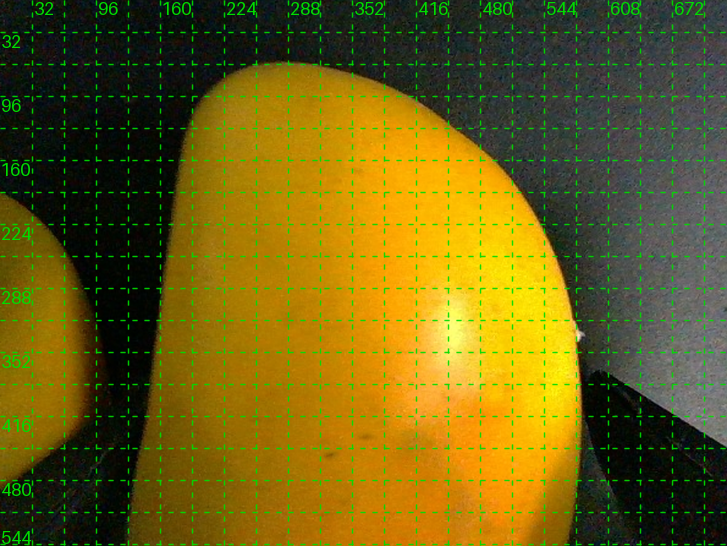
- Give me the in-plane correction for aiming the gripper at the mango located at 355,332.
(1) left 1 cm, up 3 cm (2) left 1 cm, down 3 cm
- 1
